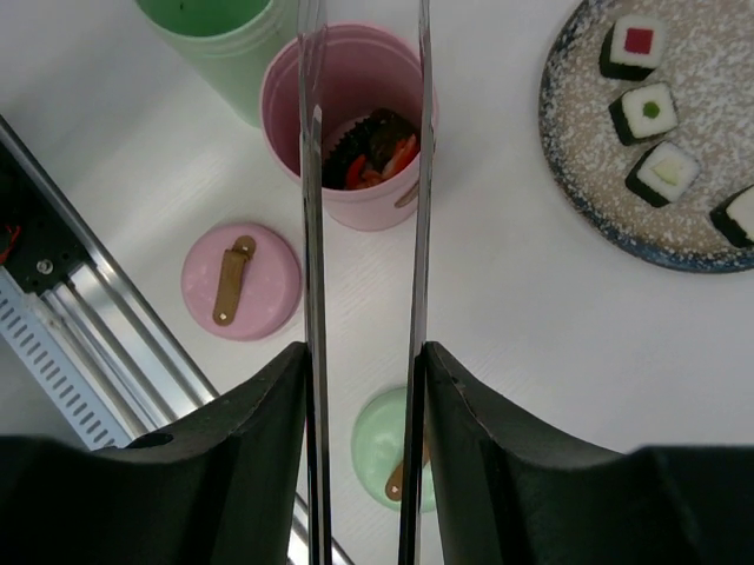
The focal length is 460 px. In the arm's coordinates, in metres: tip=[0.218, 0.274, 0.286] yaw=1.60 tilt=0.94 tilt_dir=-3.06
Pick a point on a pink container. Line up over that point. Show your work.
Pink container: at (372, 70)
Going straight down, the gripper lands at: (389, 328)
Offset right in the picture: about -0.010 m
Offset up in the picture: about 0.183 m
Picture right, in the arm's axes = (cos(yaw), sin(yaw)) = (cos(1.60), sin(1.60)) = (-0.029, 1.000)
Picture up, in the arm's axes = (-sin(yaw), cos(yaw)) = (-1.000, -0.029)
Move = offset right * picture right + offset up * picture up = -0.010 * (-0.029, 1.000) + 0.183 * (-1.000, -0.029) = (-0.183, -0.015) m
New position = tip + move = (0.218, 0.274) + (-0.183, -0.015) = (0.035, 0.259) m
Distance to move = sqrt((-0.183)^2 + (-0.015)^2) = 0.184 m
Lined up before the move (within 0.02 m)? 0.184 >= 0.02, so no
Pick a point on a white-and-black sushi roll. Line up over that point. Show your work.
White-and-black sushi roll: at (637, 38)
Going straight down, the gripper lands at: (389, 328)
Offset right in the picture: about 0.203 m
Offset up in the picture: about 0.236 m
Picture right, in the arm's axes = (cos(yaw), sin(yaw)) = (cos(1.60), sin(1.60)) = (-0.029, 1.000)
Picture up, in the arm's axes = (-sin(yaw), cos(yaw)) = (-1.000, -0.029)
Move = offset right * picture right + offset up * picture up = 0.203 * (-0.029, 1.000) + 0.236 * (-1.000, -0.029) = (-0.242, 0.196) m
New position = tip + move = (0.218, 0.274) + (-0.242, 0.196) = (-0.024, 0.470) m
Distance to move = sqrt((-0.242)^2 + 0.196^2) = 0.311 m
Lined up before the move (within 0.02 m)? 0.311 >= 0.02, so no
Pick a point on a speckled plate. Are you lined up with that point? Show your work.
Speckled plate: at (708, 61)
Going straight down, the gripper lands at: (389, 328)
Offset right in the picture: about 0.273 m
Offset up in the picture: about 0.228 m
Picture right, in the arm's axes = (cos(yaw), sin(yaw)) = (cos(1.60), sin(1.60)) = (-0.029, 1.000)
Picture up, in the arm's axes = (-sin(yaw), cos(yaw)) = (-1.000, -0.029)
Move = offset right * picture right + offset up * picture up = 0.273 * (-0.029, 1.000) + 0.228 * (-1.000, -0.029) = (-0.236, 0.266) m
New position = tip + move = (0.218, 0.274) + (-0.236, 0.266) = (-0.018, 0.540) m
Distance to move = sqrt((-0.236)^2 + 0.266^2) = 0.356 m
Lined up (within 0.02 m)? 0.356 >= 0.02, so no
